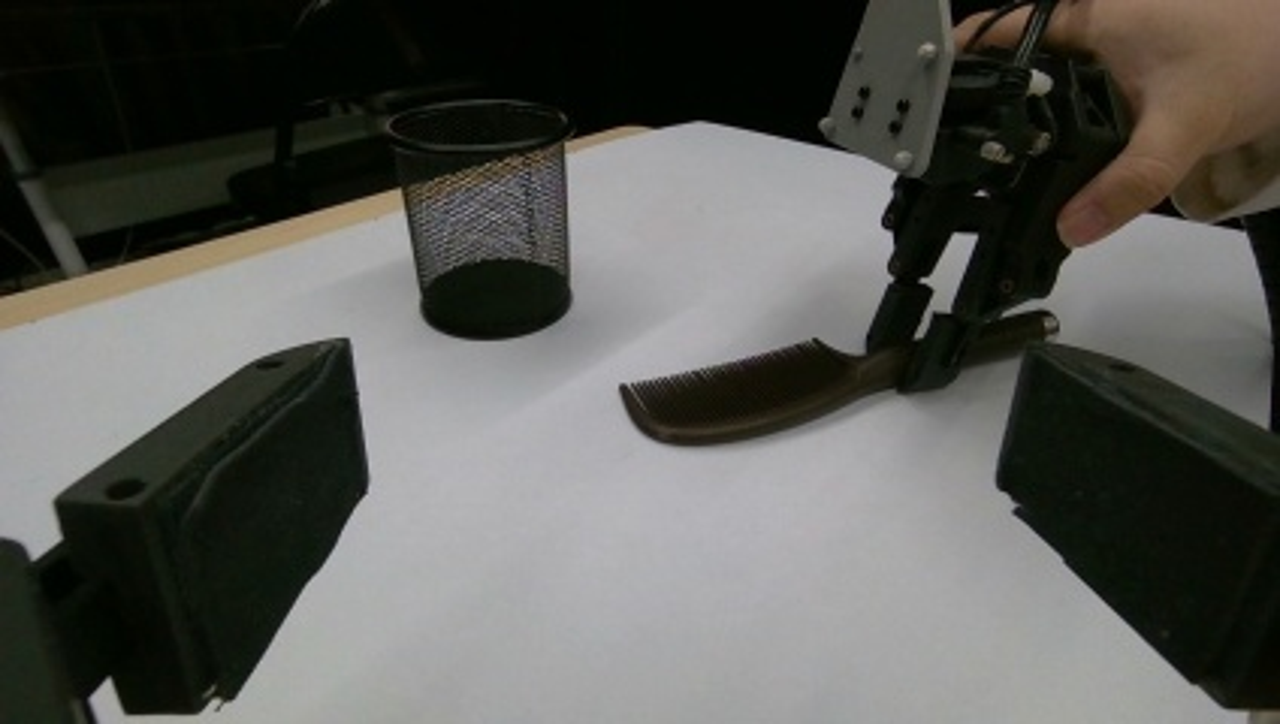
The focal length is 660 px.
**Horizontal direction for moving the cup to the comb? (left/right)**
Right.

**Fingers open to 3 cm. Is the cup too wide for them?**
Yes.

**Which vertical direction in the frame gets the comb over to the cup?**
Up.

